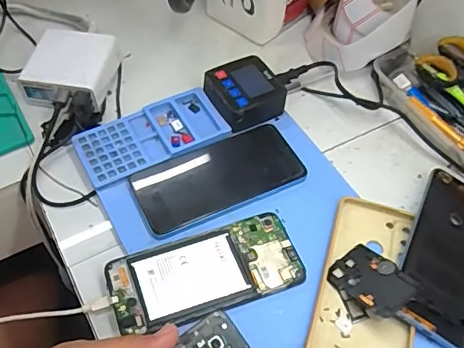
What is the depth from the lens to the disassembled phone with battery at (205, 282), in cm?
41.5
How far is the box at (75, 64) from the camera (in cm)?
53.9
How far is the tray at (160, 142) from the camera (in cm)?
50.1
